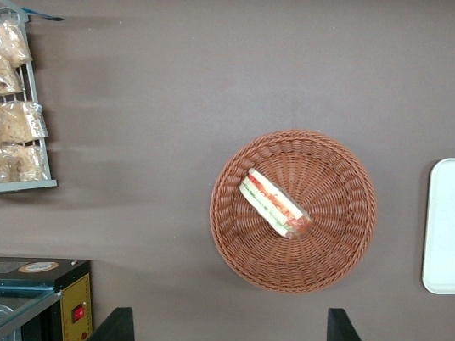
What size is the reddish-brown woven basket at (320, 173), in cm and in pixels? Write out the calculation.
Actual size ≈ 29.1 cm
Edge pixels: (210, 211), (375, 211)
Size in the image = 375 − 210 = 165 px
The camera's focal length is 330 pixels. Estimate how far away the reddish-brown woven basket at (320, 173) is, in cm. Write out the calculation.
Depth = focal length × actual size / size in the image = 330 × 29.1 / 165 = 58.2 cm
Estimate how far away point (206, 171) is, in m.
0.627
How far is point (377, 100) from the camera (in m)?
0.602
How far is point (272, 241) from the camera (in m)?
0.631
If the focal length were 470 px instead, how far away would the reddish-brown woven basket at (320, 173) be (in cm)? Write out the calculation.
Depth = focal length × actual size / size in the image = 470 × 29.1 / 165 = 82.9 cm
